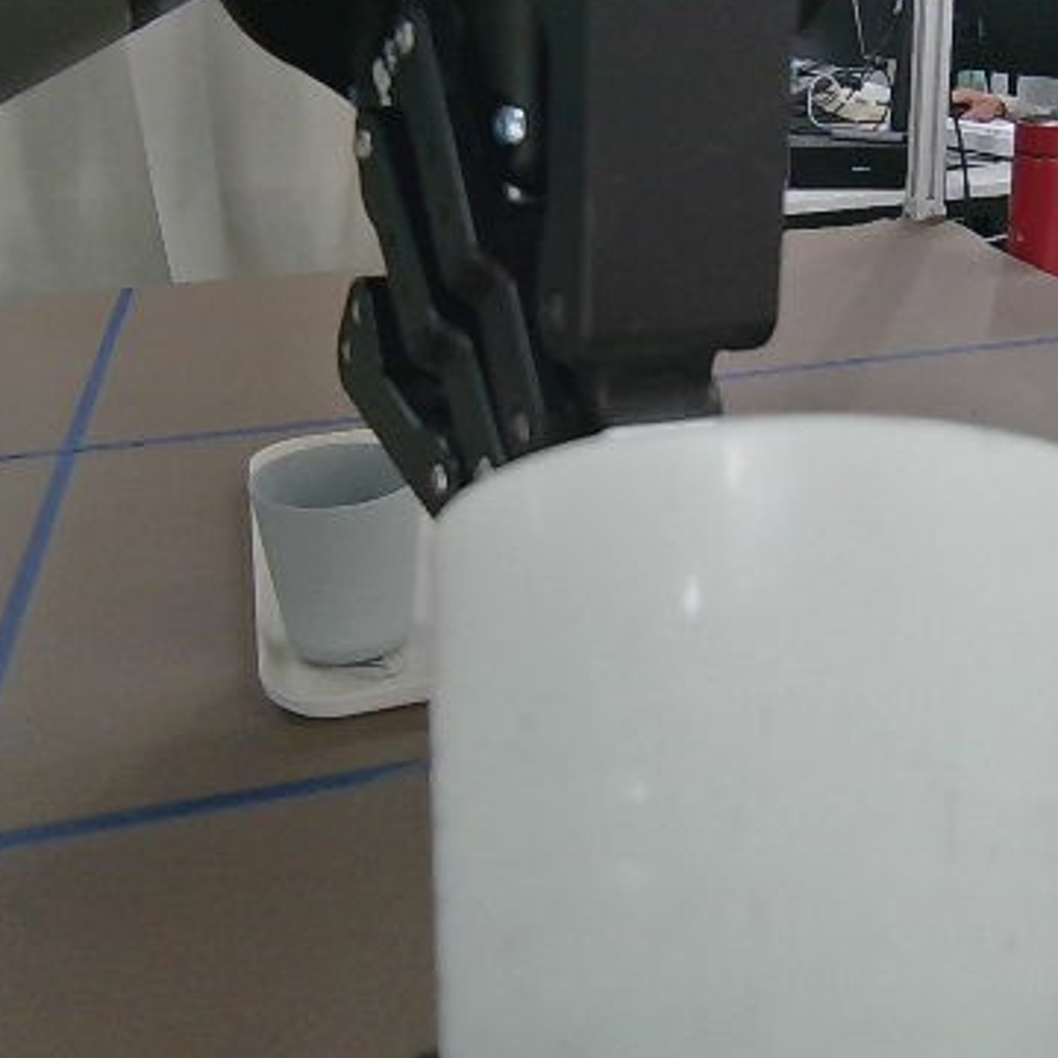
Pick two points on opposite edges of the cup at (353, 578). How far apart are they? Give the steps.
Physical span ≈ 10.6 cm
Edges: (323, 435), (371, 659)
Apparent span = √((371 - 323)² + (659 - 435)²) = 229 px
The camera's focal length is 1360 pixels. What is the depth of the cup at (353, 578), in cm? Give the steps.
Depth = focal length × physical span / apparent span = 1360 × 10.6 / 229 = 63.0 cm
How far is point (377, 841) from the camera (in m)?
0.504
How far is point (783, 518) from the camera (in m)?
0.121
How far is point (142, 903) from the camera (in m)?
0.473
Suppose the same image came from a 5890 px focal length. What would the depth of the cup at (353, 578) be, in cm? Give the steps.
Depth = focal length × physical span / apparent span = 5890 × 10.6 / 229 = 272.6 cm
